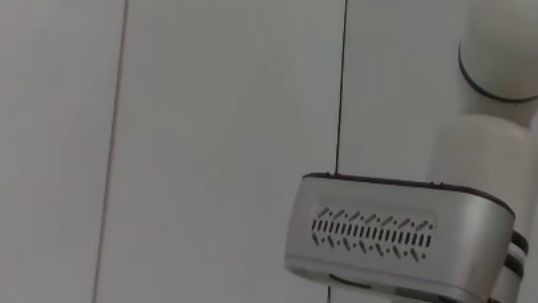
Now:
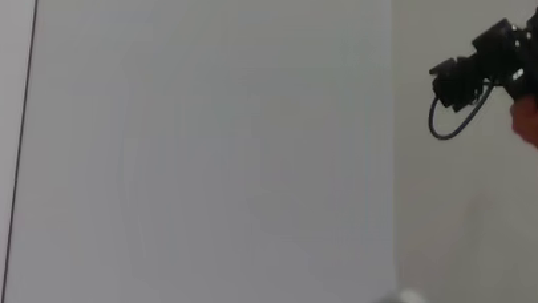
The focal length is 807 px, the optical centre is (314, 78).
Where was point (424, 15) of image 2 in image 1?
out of view
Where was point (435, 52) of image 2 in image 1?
out of view
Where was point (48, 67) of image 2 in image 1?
out of view
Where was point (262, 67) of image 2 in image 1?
out of view
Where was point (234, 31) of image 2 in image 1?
out of view
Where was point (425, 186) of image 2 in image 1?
out of view
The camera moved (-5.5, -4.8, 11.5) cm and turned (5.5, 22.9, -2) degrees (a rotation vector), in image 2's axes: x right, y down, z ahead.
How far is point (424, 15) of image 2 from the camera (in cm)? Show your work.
In image 1: out of view, so can't triangulate
Depth ≈ 186.2 cm
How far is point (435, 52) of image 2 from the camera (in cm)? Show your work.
In image 1: out of view, so can't triangulate
Depth ≈ 184.2 cm
